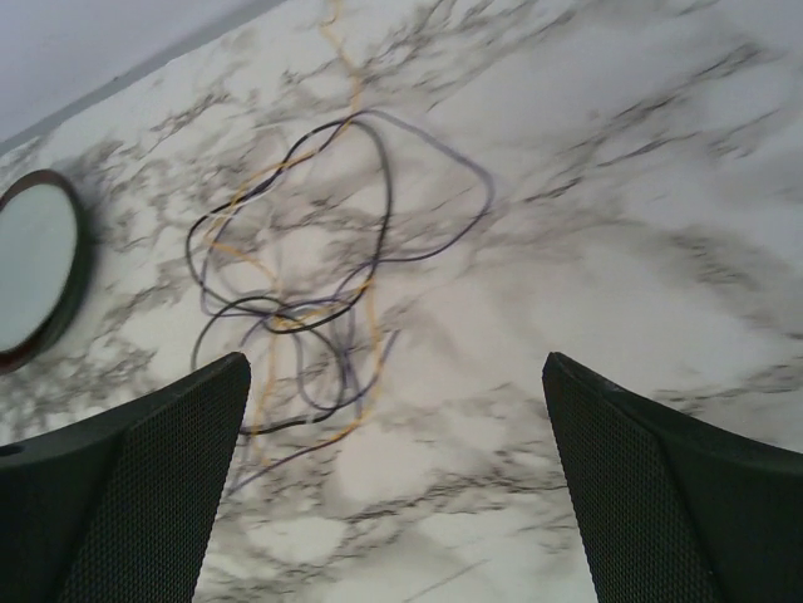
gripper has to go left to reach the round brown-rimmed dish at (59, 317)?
Yes
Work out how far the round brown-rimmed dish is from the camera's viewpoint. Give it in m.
Approx. 0.424 meters
